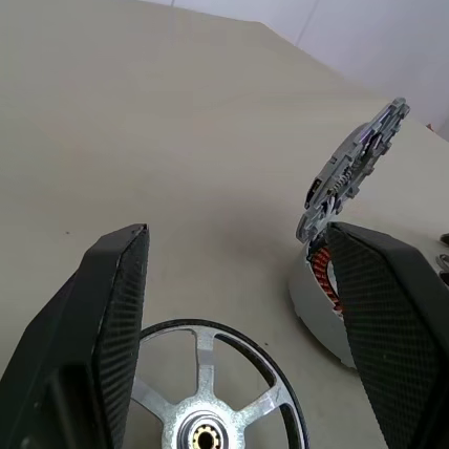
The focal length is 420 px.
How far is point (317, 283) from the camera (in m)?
0.21
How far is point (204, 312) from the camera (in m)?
0.21
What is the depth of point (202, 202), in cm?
28.7
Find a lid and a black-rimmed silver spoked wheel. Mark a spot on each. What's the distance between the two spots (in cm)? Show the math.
Lid: pixel (364, 140), depth ≈ 19.1 cm
Black-rimmed silver spoked wheel: pixel (200, 422), depth ≈ 13.4 cm
Gap across the image ≈ 12.6 cm
Depth gap = 19.1 - 13.4 = 5.7 cm
Straight-line distance = √(gap across the image² + depth gap²) = √(12.6² + 5.7²) = 13.8 cm
